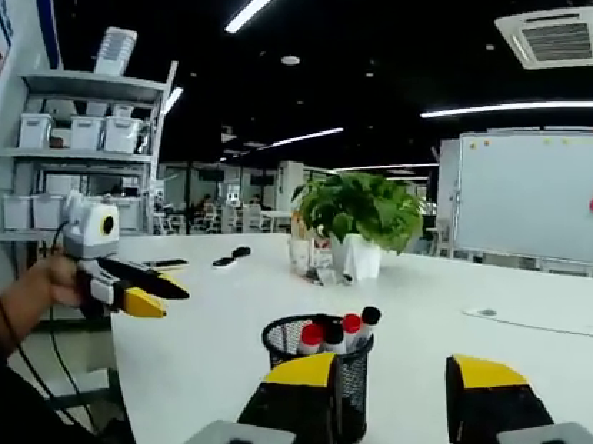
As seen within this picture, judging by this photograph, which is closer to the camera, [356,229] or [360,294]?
[360,294]

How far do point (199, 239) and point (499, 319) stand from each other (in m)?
1.41

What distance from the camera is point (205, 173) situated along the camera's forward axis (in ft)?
20.94

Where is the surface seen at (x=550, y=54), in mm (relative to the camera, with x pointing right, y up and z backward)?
(2093, 1541, -1621)

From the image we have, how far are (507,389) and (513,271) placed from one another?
105.1 centimetres

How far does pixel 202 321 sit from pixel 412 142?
18.281ft

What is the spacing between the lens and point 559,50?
1.50 m

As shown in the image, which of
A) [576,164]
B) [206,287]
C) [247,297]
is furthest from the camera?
[576,164]

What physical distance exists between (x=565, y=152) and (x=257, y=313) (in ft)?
4.40

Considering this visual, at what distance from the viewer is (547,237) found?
3.173 feet

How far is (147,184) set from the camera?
2349 mm

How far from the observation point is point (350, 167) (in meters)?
5.68

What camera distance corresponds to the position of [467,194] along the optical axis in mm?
1297

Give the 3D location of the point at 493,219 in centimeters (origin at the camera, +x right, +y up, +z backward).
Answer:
(91.0, 1.3, -118.8)

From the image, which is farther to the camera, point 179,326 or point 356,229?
point 356,229

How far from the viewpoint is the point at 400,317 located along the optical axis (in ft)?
1.69

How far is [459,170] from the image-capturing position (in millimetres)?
1335

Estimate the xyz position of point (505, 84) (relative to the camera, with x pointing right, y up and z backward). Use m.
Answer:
(2.434, 1.746, -2.754)

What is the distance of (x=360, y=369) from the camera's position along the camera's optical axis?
0.686 ft

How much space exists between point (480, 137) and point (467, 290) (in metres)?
0.95

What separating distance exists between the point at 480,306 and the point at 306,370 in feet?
1.97

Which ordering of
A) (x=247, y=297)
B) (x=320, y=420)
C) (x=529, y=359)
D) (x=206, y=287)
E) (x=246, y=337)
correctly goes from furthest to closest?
(x=206, y=287), (x=247, y=297), (x=246, y=337), (x=529, y=359), (x=320, y=420)

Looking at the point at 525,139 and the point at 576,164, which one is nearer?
the point at 576,164
